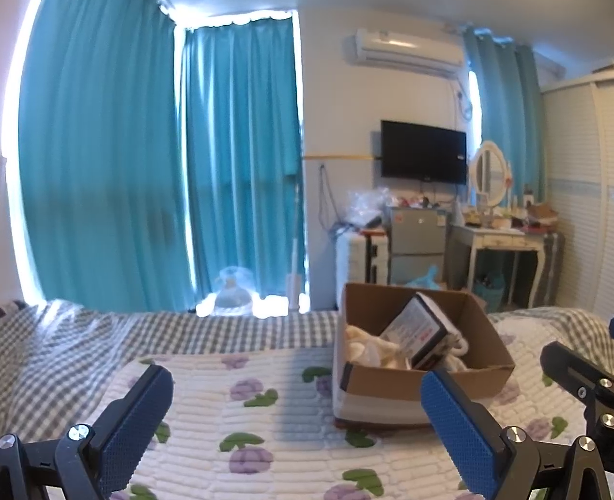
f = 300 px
Point (398, 409) closer than 50 cm to the lens? Return JSON.

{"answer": true}

Point (193, 252) closer than 440 cm to the lens? Return JSON.

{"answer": true}

Point (202, 137) closer than 400 cm to the lens? Return JSON.

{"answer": true}

Point (375, 292) closer than 20 cm to the lens? Return JSON.

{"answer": false}

Point (376, 291) closer than 20 cm to the lens? Return JSON.

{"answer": false}

Point (204, 324) closer than 20 cm to the lens? Return JSON.

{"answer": false}

Roughly how far is point (193, 252) from point (376, 291) in the actual scene? [cm] No need to be exact. Return JSON.

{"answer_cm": 200}

410 cm: is point (376, 71) farther than that from the camera? Return JSON.

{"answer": false}

